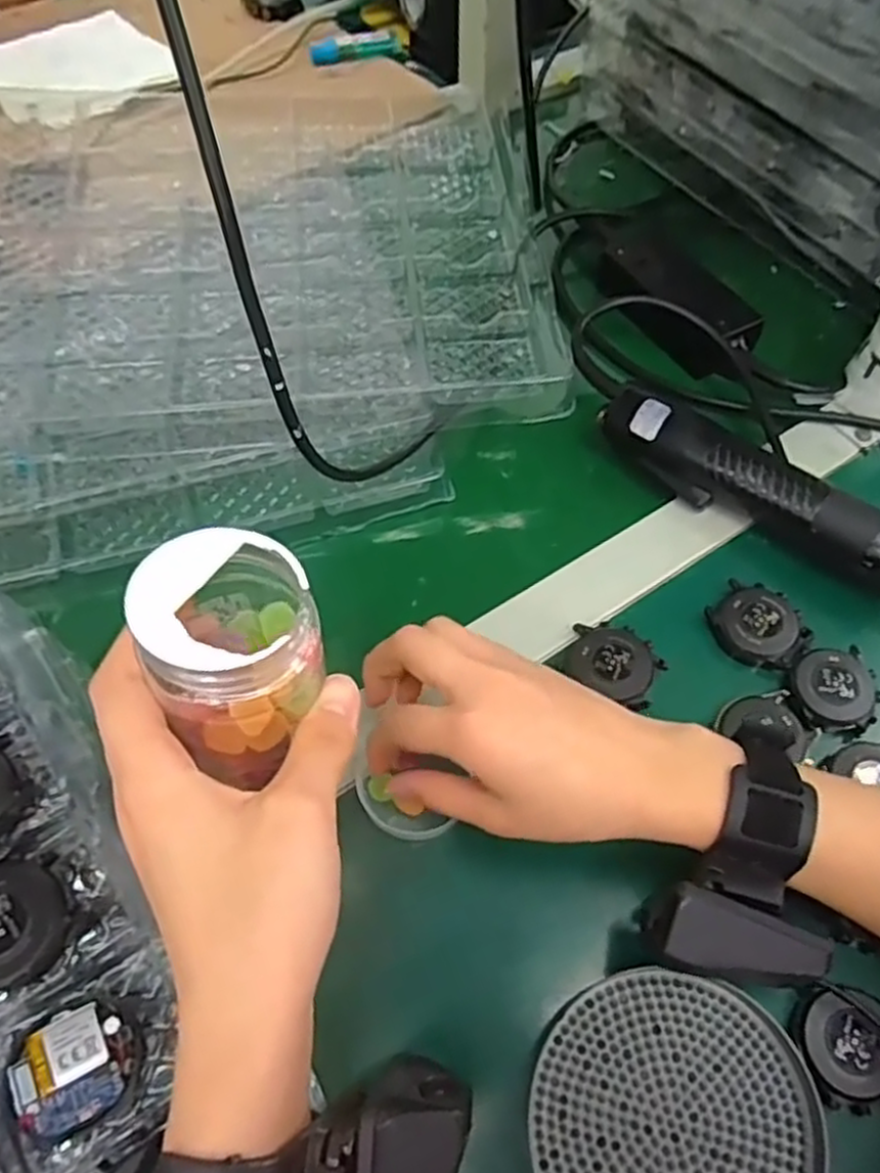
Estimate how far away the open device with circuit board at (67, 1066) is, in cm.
26.3
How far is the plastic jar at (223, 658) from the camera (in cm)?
24.5
